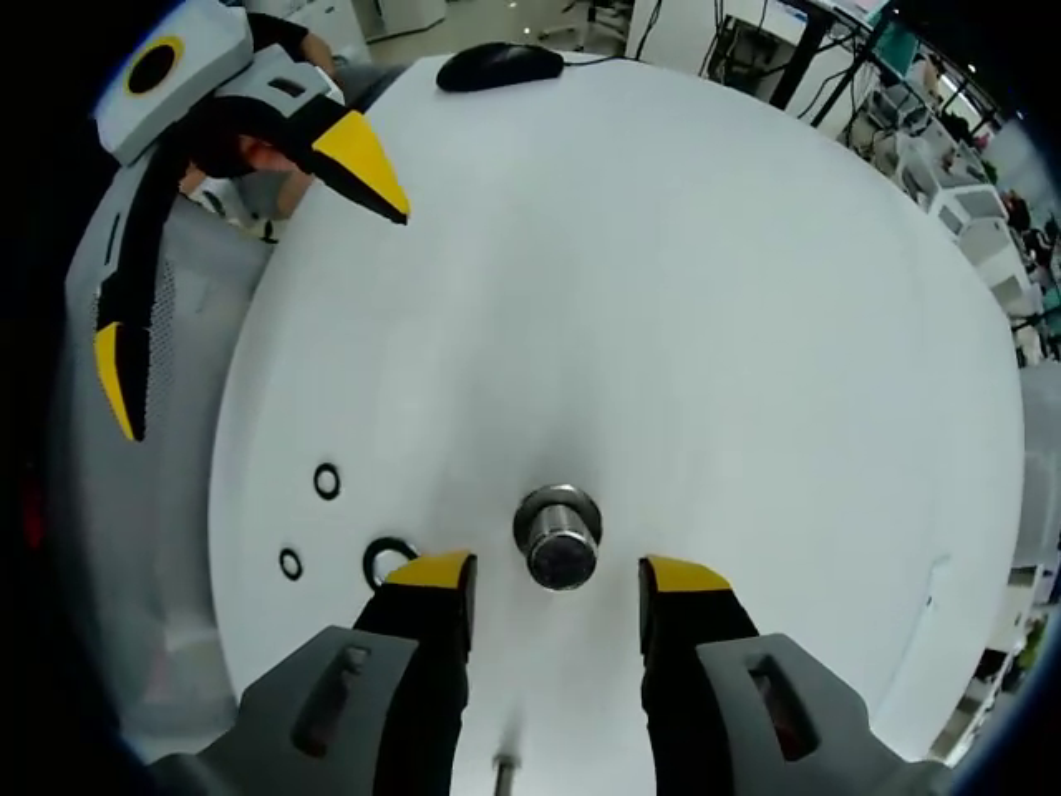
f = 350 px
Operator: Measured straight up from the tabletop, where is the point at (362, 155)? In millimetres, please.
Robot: 91 millimetres
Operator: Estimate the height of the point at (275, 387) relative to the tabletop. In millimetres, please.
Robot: 0 millimetres
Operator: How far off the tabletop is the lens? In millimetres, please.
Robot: 158 millimetres
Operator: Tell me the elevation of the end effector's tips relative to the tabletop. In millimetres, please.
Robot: 23 millimetres
